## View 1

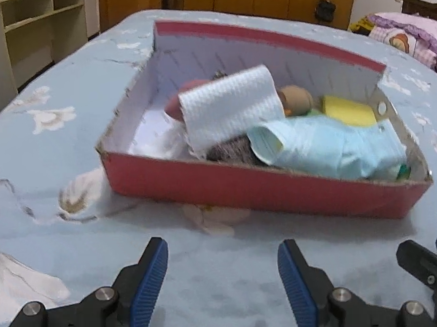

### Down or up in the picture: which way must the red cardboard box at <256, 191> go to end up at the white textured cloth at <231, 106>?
Up

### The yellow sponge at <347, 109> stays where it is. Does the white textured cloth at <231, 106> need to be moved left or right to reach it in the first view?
Right

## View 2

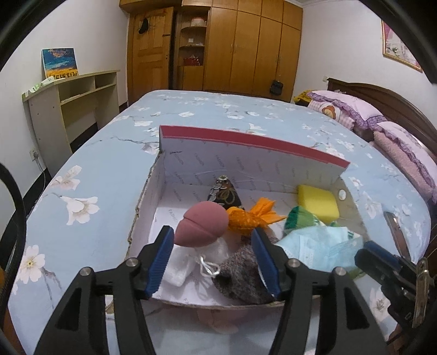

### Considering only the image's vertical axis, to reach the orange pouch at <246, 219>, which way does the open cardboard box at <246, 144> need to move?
Down

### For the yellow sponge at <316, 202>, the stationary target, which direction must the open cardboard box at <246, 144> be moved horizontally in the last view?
Right

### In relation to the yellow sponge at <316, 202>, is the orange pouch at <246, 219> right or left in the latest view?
Left

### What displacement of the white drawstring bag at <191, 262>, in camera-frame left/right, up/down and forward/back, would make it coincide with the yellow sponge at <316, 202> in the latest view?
Right: 170 millimeters, up: 44 millimeters, forward: 70 millimeters

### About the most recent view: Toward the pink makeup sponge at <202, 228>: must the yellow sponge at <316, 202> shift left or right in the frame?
Left

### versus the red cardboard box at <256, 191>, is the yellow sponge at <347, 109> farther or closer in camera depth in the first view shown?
Farther

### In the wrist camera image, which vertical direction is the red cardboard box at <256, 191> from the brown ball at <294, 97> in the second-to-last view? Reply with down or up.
Down

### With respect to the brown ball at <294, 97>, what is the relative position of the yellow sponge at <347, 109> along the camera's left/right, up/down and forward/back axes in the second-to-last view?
Right: 72 millimeters, down: 3 millimeters, forward: 19 millimeters

